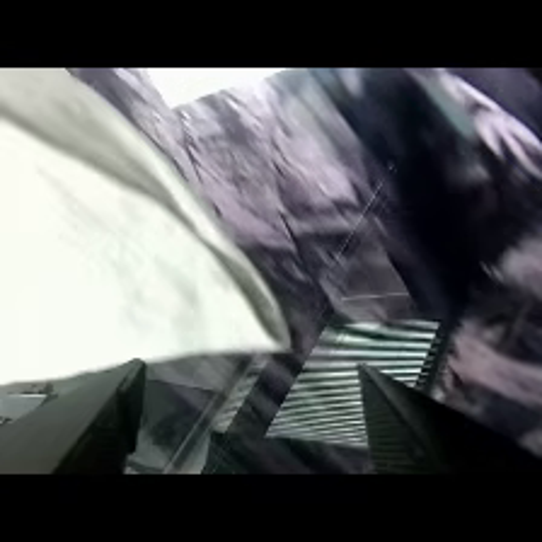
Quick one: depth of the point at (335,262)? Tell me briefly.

Estimated at 17.3 cm.

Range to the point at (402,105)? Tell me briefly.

Roughly 13.1 cm from the viewpoint.

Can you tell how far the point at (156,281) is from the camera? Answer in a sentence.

The camera is 22.5 cm from the point at (156,281).

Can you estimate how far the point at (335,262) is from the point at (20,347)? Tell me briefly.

roughly 22.9 cm

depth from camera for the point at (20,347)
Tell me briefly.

Roughly 33.2 cm from the viewpoint.

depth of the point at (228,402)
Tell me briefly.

26.2 cm.

